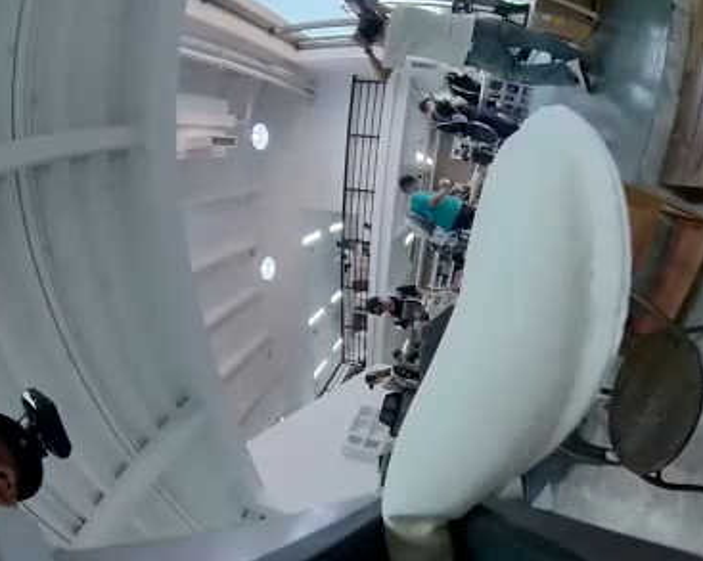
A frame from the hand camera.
Q1. How far into the scene is the spot at x=679, y=297, counting from the camera, in metres? Answer in JSON.
A1. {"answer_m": 0.67}

Q2. Which object, the spot at x=376, y=429 or the spot at x=334, y=179, has more distance to the camera? Answer in JSON.
A2. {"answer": "spot at x=334, y=179"}

Q3. What distance separates the spot at x=334, y=179 from the spot at x=679, y=297, in metres? Answer in JSON.
A3. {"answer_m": 7.51}

Q4. What's the depth of the spot at x=301, y=186 in this frame, in metres? Answer in JSON.
A4. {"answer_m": 7.62}

Q5. camera to the spot at x=669, y=303 distance pls
Answer in metres. Answer in JSON.
A5. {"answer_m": 0.72}

Q6. the spot at x=299, y=200 or the spot at x=357, y=102 nearer to camera
Answer in JSON.
A6. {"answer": "spot at x=357, y=102"}

